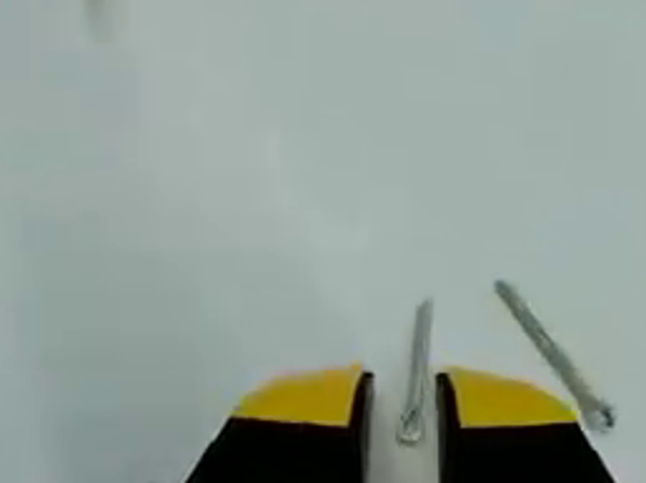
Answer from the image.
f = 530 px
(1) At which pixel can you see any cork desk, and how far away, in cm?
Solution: No cork desk in view
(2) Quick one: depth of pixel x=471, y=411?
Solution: 9.4 centimetres
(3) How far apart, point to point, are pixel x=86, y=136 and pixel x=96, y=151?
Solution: 1.0 centimetres
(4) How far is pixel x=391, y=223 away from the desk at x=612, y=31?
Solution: 14.5 centimetres
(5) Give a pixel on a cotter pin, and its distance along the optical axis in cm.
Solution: x=416, y=379, 13.2 centimetres
